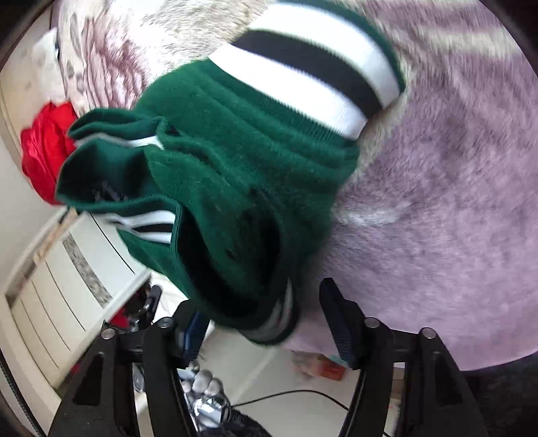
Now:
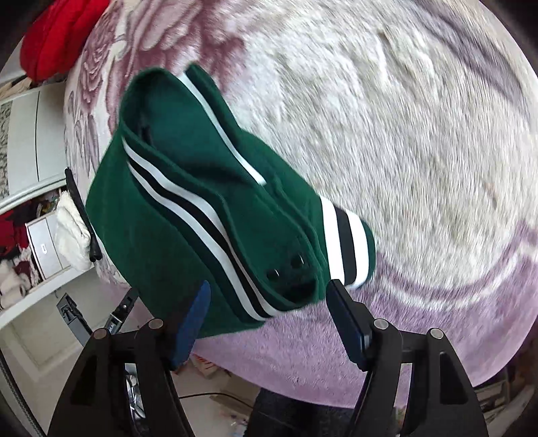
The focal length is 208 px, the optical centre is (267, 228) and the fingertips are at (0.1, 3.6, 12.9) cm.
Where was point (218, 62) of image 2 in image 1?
[130, 65]
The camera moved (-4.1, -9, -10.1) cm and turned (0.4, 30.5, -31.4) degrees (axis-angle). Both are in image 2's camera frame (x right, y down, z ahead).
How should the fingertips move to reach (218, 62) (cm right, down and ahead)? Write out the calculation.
Match in image 1: (130, 65)
Lens distortion: too large to triangulate
Depth ≈ 18.1 cm
Right of the camera ≈ -5.8 cm
Down from the camera ≈ -19.6 cm
From the fingertips = (right, down, depth) - fingertips = (-5.8, -19.6, 18.1) - (0.1, 3.6, 12.9) = (-5.9, -23.2, 5.2) cm
Is that point where the fingertips would close? no
